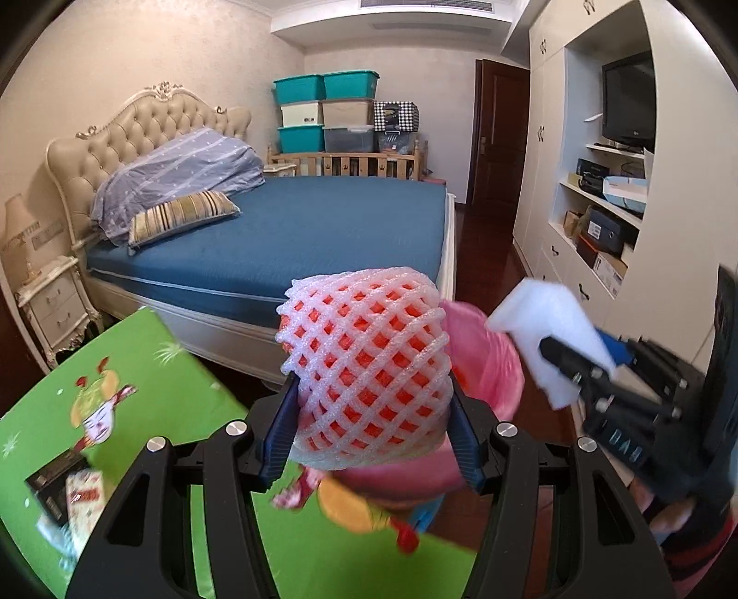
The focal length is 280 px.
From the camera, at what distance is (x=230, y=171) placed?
1.60m

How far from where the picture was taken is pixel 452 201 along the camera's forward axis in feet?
6.32

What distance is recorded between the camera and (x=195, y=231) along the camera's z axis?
104.4 centimetres

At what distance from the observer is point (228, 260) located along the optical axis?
80.7 cm

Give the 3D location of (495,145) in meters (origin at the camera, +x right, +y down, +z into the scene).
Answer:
(1.532, -1.972, 2.888)

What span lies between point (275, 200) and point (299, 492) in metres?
1.50

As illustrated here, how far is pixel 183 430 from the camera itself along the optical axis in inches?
8.36

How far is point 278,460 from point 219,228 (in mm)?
1224

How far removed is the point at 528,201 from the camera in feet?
6.75

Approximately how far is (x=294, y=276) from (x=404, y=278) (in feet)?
2.19

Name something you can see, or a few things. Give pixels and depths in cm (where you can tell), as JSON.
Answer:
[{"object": "pink-lined trash bin", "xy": [489, 355], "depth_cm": 30.5}, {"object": "green cartoon-print mat", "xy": [139, 415], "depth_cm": 21.2}, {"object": "pink foam fruit net", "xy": [367, 364]}]

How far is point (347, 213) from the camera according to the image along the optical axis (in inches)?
46.67

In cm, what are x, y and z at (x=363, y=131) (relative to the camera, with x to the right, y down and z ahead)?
(-9.3, -185.0, 263.6)

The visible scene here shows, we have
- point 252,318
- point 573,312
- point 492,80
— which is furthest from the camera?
point 492,80

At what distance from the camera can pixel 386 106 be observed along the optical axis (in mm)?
2420

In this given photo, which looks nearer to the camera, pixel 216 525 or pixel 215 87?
pixel 216 525

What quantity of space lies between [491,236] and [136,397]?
314.1 cm

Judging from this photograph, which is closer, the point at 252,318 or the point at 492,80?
the point at 252,318
